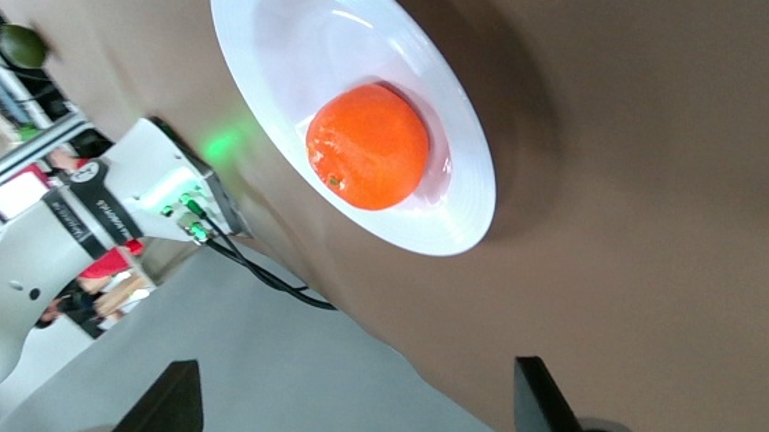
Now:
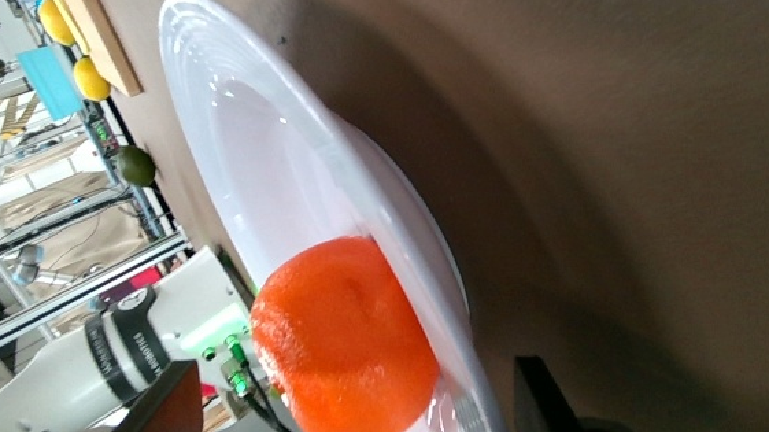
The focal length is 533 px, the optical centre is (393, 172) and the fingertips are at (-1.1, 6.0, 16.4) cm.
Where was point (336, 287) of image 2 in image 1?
[376, 113]
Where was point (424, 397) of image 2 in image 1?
[421, 171]
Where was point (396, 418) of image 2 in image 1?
[407, 185]
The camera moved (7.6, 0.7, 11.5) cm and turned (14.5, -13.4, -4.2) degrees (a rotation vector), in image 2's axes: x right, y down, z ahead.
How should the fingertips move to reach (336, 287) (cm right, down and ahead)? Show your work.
Same point in image 1: (376, 113)
Lens distortion: small
With the camera's turn undone = (376, 113) rotated by (-14.5, 13.4, 4.2) degrees = (502, 253)
Disparity in x = 502 - 336 = 166 px
Pixels from centre = 502 - 393 = 109 px
Depth = (focal length × move right - pixels from centre × move ahead) / disparity = (533 × 7.6 - 109 × 11.5) / 166 = (4050.8 - 1253.5) / 166 = 2797.3 / 166 = 16.9 cm
Right of the camera = (x - centre x) × depth / focal length = (336 - 393) × 16.9 / 533 = -1.8 cm
Down from the camera = (y - centre y) × depth / focal length = (287 - 172) × 16.9 / 533 = 3.6 cm
Offset = (right, down, depth) - fingertips = (-1.8, 3.6, 16.9) - (-1.1, 6.0, 16.4) = (-0.7, -2.4, 0.5) cm
Between the fingers? no
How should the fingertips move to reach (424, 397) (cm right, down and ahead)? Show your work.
Same point in image 1: (421, 171)
Lens distortion: small
With the camera's turn undone = (421, 171) rotated by (-14.5, 13.4, 4.2) degrees = (548, 319)
Disparity in x = 548 - 424 = 124 px
Pixels from centre = 548 - 393 = 155 px
Depth = (focal length × move right - pixels from centre × move ahead) / disparity = (533 × 7.6 - 155 × 11.5) / 124 = (4050.8 - 1782.5) / 124 = 2268.3 / 124 = 18.3 cm
Right of the camera = (x - centre x) × depth / focal length = (424 - 393) × 18.3 / 533 = 1.1 cm
Down from the camera = (y - centre y) × depth / focal length = (397 - 172) × 18.3 / 533 = 7.7 cm
Offset = (right, down, depth) - fingertips = (1.1, 7.7, 18.3) - (-1.1, 6.0, 16.4) = (2.2, 1.7, 1.9) cm
Between the fingers? no
